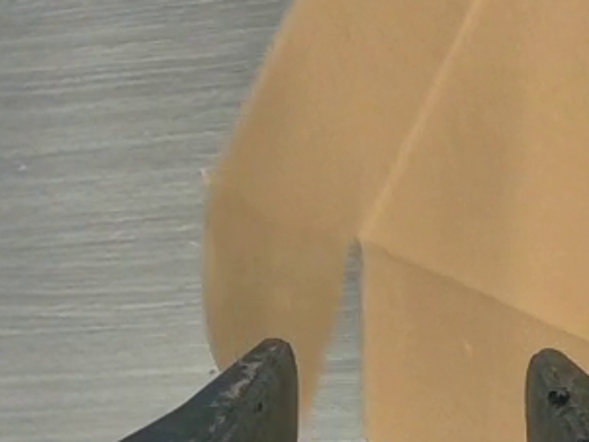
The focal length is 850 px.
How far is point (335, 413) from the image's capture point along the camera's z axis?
0.443 m

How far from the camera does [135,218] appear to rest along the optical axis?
1.541 feet

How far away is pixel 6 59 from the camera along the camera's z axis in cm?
48.8

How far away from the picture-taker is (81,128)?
0.478 meters

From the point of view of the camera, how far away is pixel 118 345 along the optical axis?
0.468m

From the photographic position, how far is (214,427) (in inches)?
4.02

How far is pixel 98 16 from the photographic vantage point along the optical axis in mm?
479

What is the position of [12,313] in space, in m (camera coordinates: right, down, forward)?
(-0.149, 0.051, 0.480)

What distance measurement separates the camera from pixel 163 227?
46.7cm

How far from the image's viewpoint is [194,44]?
468 millimetres

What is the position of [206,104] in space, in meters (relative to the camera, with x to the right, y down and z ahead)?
(-0.044, -0.062, 0.465)

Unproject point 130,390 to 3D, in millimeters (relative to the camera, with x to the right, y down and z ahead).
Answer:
(-85, 91, 465)
